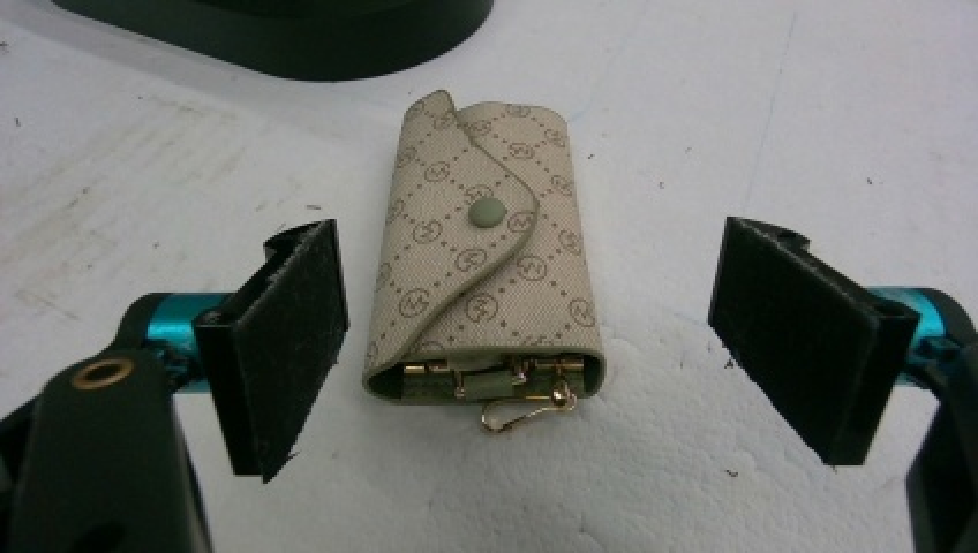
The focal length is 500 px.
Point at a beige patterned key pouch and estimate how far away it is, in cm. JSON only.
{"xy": [483, 328], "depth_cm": 12.5}
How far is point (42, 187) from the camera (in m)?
0.197
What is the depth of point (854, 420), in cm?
7.5
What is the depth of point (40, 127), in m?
0.221
